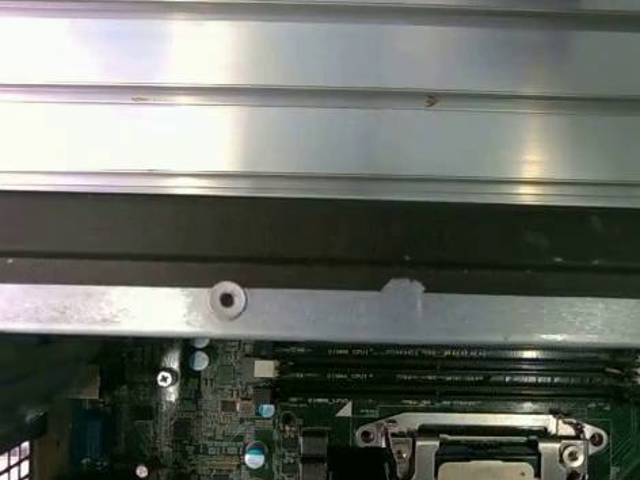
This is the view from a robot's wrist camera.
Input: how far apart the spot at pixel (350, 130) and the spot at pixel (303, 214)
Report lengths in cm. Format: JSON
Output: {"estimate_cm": 19.1}
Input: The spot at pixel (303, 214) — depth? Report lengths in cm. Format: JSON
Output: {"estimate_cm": 7.0}
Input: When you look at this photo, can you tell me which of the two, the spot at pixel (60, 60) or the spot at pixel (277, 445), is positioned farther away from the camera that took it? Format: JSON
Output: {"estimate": "spot at pixel (60, 60)"}
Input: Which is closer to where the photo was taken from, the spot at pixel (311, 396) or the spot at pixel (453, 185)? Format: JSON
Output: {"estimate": "spot at pixel (311, 396)"}
